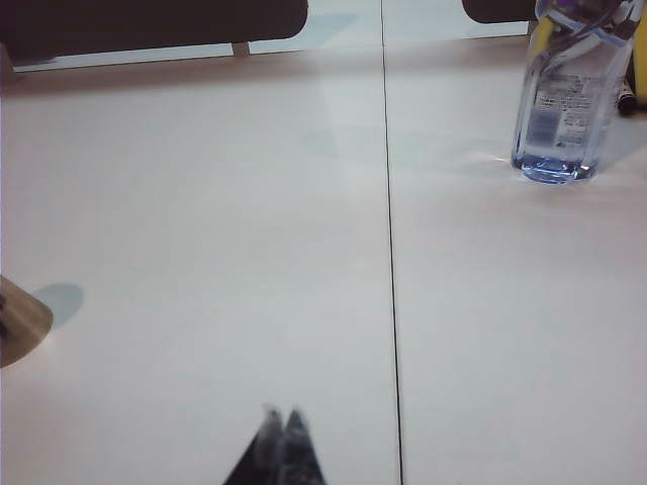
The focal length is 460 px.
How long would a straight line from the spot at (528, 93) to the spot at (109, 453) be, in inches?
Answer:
roughly 13.7 inches
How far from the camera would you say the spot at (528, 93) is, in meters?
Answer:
The camera is 0.342 meters from the spot at (528, 93).
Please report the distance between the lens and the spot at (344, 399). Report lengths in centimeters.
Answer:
Around 22.3 centimeters.
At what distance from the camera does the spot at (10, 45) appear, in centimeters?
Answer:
About 65.8 centimeters from the camera.
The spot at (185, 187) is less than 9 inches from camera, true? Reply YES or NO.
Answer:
NO
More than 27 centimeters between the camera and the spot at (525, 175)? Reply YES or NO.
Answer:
YES
